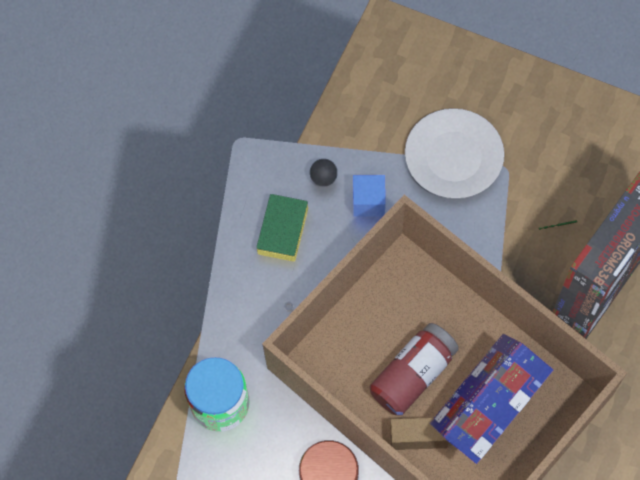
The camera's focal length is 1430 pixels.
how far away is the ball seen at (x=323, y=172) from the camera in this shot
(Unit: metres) 2.15
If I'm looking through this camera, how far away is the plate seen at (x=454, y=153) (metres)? 2.20
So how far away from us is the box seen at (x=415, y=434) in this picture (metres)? 1.99
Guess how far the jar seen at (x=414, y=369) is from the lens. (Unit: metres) 2.01
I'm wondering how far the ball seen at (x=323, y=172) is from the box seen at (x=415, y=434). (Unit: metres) 0.43
